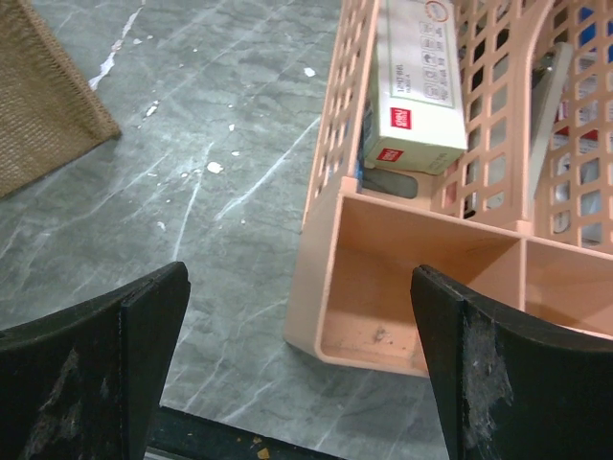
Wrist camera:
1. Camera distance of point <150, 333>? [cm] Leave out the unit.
11.2
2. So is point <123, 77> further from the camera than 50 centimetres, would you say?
no
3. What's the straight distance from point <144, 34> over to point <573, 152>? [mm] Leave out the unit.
288
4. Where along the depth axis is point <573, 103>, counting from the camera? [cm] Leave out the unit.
25.0
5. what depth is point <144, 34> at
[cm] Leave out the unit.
23.8
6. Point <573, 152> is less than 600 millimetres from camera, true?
yes
